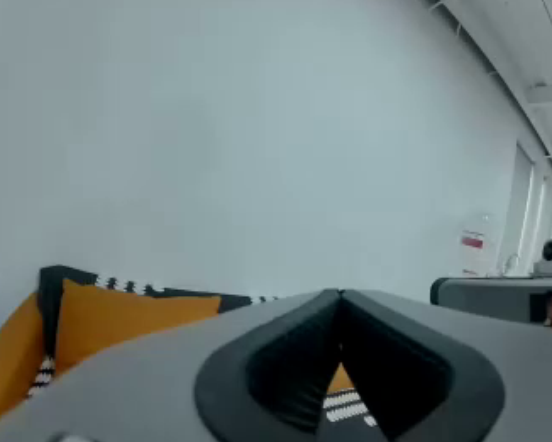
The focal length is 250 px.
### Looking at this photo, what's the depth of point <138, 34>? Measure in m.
0.786 m

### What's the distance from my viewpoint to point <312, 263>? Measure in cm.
126.5 cm

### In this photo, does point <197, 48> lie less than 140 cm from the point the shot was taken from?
Yes

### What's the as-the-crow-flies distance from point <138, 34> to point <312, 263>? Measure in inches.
48.6 in

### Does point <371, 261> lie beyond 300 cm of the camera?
No

